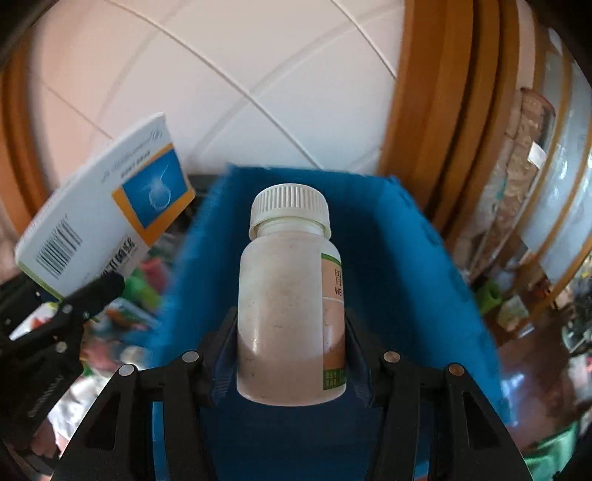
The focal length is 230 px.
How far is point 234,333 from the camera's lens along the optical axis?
0.310 feet

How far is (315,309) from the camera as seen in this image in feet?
0.299

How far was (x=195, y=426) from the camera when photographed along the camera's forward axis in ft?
0.145

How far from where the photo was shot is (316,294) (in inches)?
3.70

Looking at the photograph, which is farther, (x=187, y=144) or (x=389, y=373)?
(x=187, y=144)

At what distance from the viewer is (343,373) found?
0.091m

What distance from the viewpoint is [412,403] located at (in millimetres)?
49

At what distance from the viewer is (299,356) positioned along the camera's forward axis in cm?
8.3

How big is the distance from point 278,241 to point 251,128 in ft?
1.786

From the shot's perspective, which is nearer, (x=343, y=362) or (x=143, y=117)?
(x=343, y=362)

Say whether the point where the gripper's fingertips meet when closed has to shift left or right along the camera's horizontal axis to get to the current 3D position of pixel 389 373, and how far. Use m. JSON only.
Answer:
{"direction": "right", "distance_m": 0.032}

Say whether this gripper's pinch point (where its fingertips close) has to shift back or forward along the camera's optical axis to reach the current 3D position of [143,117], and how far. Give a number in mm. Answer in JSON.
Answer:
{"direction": "forward", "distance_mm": 329}

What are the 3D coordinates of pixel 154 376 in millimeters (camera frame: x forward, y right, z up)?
(67, -55, -50)

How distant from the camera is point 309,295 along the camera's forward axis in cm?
9.3

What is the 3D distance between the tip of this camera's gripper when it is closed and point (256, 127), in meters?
0.546

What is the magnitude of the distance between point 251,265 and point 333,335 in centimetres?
4.7

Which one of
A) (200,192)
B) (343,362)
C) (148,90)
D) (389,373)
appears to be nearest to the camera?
(389,373)

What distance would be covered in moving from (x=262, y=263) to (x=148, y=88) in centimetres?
65.4

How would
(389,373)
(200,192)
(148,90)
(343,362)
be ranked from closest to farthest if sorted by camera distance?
(389,373), (343,362), (148,90), (200,192)

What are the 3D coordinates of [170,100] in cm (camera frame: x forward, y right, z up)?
(44.5, -32.4, 39.4)

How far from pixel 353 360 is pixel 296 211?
0.073m

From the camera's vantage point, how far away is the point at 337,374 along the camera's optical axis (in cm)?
8.8

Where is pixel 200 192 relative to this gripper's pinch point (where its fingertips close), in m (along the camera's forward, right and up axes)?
(0.506, -0.282, 0.207)

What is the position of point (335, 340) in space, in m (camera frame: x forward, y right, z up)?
(0.091, 0.018, -0.039)

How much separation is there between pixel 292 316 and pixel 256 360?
0.024 metres

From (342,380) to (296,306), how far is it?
42mm
